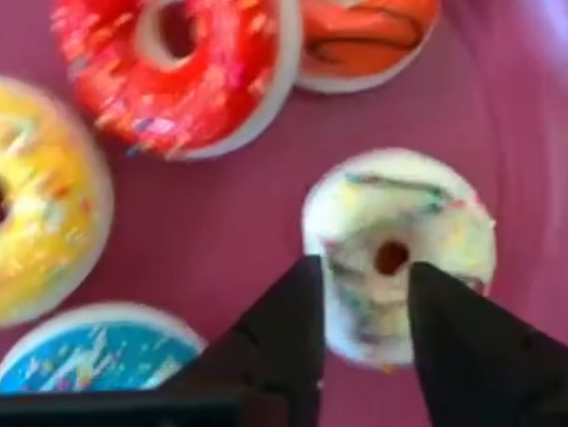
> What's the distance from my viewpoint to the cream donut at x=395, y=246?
12.0 centimetres
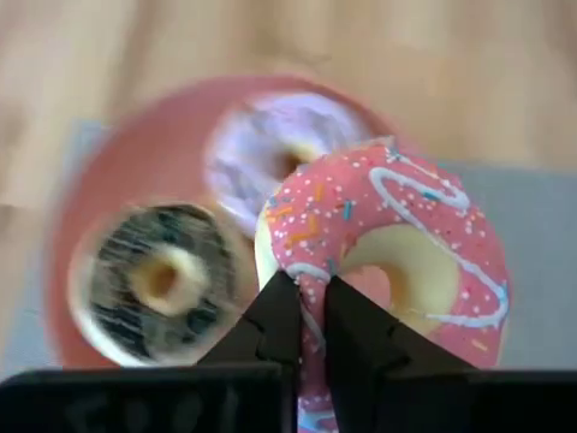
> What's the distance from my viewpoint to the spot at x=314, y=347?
8.8 centimetres
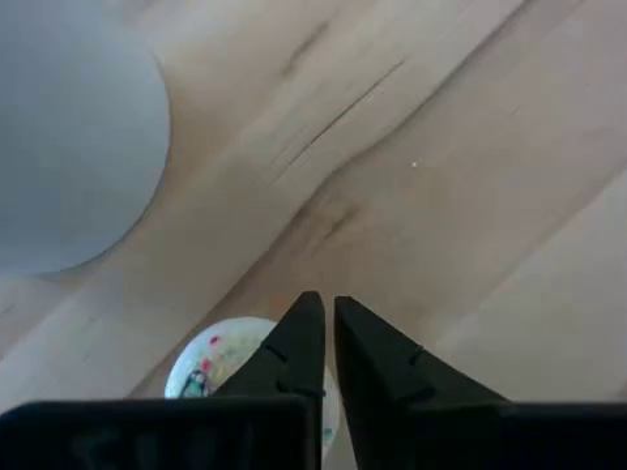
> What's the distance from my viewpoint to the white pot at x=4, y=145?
8.3 centimetres
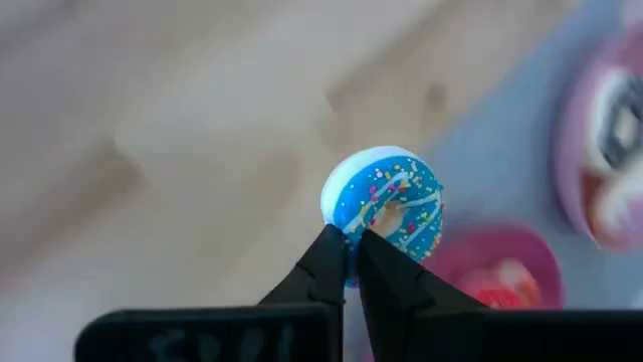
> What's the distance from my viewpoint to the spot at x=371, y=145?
20.4 centimetres
